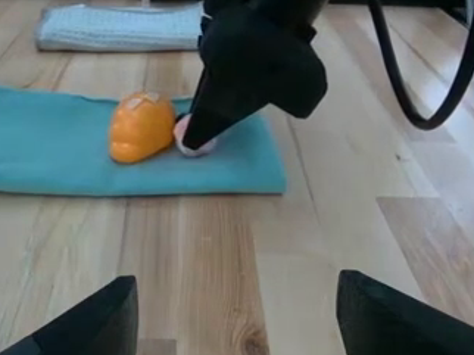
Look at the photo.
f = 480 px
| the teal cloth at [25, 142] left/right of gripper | left |
